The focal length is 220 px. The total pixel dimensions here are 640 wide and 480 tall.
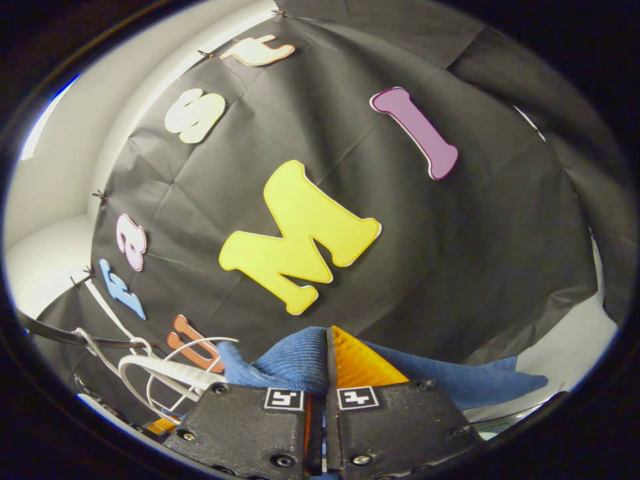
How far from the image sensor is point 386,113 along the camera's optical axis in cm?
42.6

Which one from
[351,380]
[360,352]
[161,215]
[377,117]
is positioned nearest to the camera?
[351,380]

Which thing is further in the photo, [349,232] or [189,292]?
[189,292]

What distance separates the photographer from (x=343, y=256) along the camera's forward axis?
489mm

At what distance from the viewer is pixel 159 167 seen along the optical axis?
513 mm

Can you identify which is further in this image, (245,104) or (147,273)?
(147,273)

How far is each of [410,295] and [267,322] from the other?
40.2 centimetres

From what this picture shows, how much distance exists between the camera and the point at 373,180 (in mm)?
462

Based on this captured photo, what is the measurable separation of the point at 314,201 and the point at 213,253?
313 millimetres

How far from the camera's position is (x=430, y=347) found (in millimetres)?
557

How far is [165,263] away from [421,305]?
797 millimetres

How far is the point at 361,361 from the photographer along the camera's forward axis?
0.298ft

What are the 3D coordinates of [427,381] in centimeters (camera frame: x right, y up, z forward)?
(4.4, -6.5, 6.0)

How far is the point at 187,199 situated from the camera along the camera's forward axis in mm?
517

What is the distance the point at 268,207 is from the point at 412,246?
1.193 feet

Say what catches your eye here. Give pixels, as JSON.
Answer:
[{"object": "blue garment", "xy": [459, 383]}, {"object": "rail", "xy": [52, 333]}, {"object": "white hangers", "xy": [159, 373]}]

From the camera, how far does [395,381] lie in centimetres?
7.0

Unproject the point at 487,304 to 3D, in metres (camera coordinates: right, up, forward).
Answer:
(0.573, -0.245, 0.531)
